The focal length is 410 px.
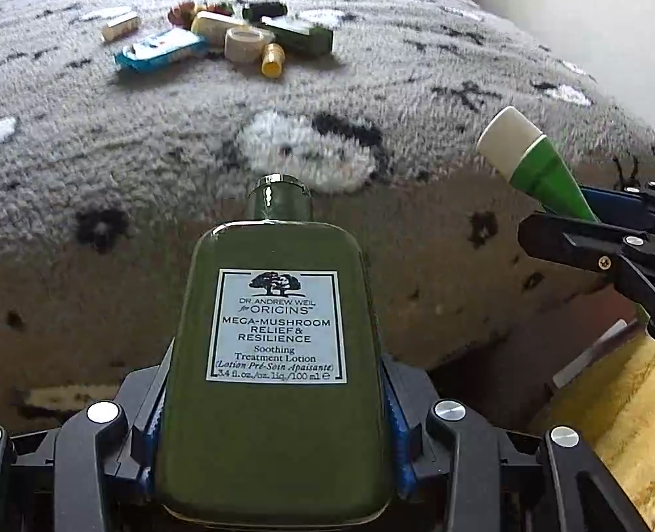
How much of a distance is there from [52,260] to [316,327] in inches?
6.29

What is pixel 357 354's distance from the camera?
0.285 ft

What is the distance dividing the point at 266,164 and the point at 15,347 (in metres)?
0.181

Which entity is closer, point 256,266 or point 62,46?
point 256,266

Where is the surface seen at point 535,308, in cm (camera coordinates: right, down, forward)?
(22.4, 4.8, 39.2)

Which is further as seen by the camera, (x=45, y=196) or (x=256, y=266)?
(x=45, y=196)

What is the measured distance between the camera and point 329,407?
7.8 cm

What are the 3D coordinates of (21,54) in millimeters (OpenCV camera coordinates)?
(-343, -238, 314)

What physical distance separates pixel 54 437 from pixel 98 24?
52.2 cm

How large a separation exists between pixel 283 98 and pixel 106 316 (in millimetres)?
188

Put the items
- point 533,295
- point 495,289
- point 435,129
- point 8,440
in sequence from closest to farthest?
point 8,440, point 435,129, point 495,289, point 533,295

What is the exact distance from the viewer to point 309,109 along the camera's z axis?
0.855ft

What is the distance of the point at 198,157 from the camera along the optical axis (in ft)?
0.709

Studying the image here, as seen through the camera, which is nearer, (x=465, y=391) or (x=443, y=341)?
(x=443, y=341)

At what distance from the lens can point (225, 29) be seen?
1.069 feet

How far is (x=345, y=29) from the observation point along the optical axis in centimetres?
43.1

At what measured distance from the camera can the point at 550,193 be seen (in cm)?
14.3

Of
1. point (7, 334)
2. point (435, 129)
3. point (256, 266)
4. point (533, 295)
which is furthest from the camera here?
point (533, 295)

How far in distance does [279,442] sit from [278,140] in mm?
197

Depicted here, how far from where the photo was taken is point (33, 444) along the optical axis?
0.205ft

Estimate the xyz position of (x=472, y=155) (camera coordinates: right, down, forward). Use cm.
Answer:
(10.6, -7.8, 27.3)

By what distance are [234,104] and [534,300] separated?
335 mm

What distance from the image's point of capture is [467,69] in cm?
39.1
